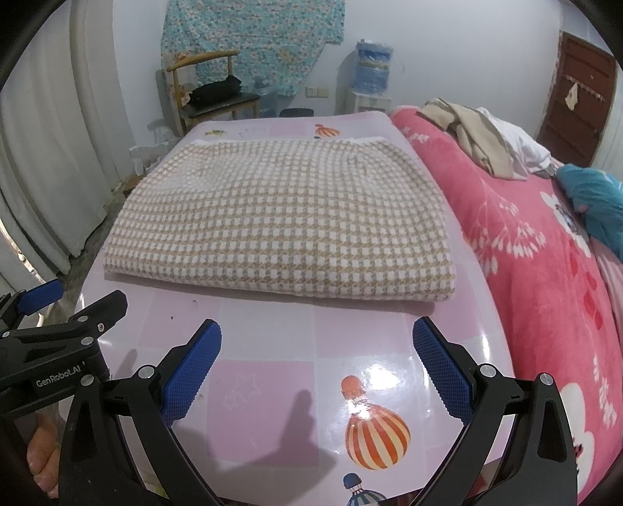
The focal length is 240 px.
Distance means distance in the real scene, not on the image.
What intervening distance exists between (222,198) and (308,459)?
0.926 ft

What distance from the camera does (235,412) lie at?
0.169 meters

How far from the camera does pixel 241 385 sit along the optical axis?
186 mm

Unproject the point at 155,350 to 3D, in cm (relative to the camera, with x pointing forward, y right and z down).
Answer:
(19.8, -17.0, 10.0)

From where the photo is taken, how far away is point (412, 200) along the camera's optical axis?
0.931ft

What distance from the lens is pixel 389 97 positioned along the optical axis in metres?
1.377

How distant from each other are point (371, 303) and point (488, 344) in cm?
15.2

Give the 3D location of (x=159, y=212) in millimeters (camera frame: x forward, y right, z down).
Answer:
(267, -209, -58)

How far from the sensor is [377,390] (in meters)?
0.188

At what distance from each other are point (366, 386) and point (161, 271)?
0.248m

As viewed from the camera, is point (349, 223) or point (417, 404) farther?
point (349, 223)

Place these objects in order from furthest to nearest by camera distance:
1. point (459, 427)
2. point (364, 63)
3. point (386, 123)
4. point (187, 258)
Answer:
point (364, 63), point (386, 123), point (187, 258), point (459, 427)

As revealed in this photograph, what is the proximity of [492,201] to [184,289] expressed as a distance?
0.491 m

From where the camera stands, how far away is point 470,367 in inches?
2.51

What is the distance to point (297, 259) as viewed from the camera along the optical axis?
22.6cm

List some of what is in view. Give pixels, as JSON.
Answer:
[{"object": "bed", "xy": [545, 273]}]

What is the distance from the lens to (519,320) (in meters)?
0.215

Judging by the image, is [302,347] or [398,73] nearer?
[302,347]
